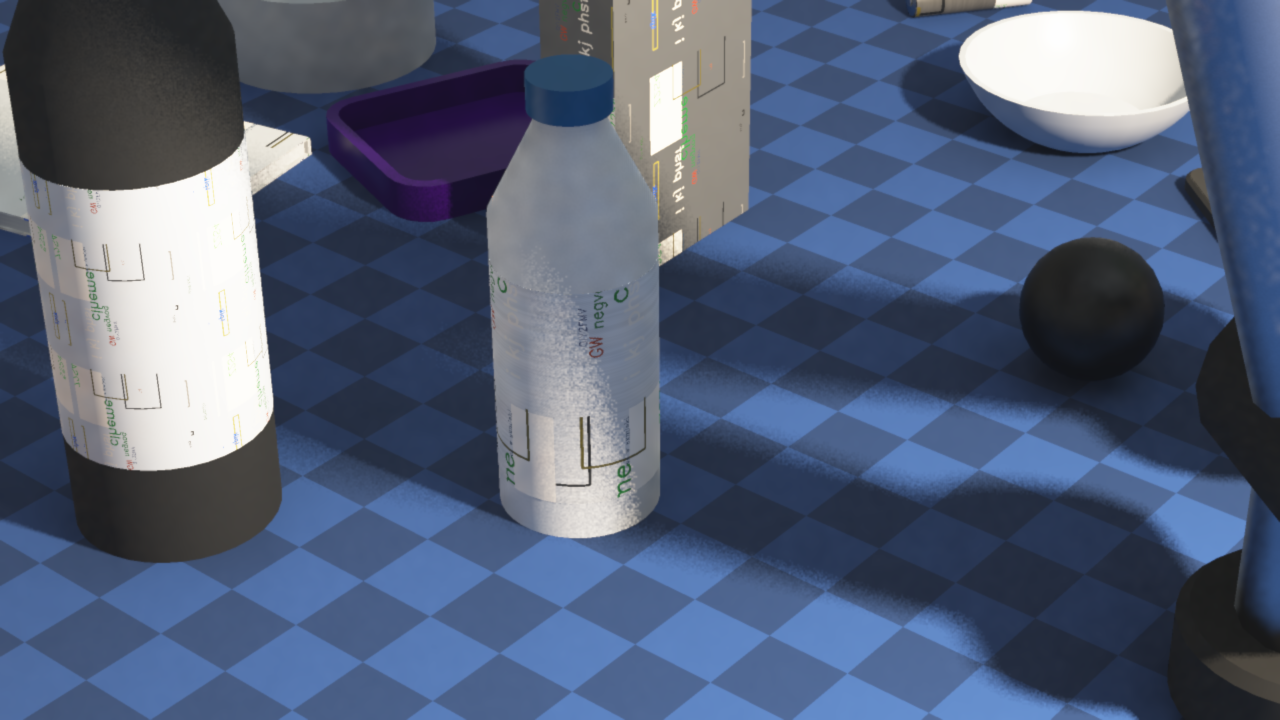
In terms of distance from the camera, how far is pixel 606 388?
0.861 metres

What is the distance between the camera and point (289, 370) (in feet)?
3.258

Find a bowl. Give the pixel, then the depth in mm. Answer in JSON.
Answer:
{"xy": [1077, 78], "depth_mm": 1204}

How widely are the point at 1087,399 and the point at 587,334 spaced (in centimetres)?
23.0

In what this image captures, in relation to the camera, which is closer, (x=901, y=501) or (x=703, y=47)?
(x=901, y=501)

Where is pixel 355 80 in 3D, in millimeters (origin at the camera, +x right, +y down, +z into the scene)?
(-141, -139, 1218)

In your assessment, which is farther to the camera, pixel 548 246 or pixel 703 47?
pixel 703 47

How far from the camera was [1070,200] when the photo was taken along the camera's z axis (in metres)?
1.112

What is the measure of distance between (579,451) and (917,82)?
16.55 inches

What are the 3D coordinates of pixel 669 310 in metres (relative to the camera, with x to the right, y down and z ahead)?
(0.012, -0.021, 1.031)

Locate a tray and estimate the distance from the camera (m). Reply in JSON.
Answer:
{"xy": [433, 140], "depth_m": 1.164}

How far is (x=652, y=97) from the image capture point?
101.7 cm

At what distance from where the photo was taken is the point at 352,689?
819 millimetres

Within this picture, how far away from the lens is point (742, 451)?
93.9cm

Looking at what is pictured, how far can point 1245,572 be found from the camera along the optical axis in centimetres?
78.0

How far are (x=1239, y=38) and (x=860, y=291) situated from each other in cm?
40.3

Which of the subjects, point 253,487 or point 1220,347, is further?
point 253,487

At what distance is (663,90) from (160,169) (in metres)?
0.280

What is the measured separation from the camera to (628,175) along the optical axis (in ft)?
2.753
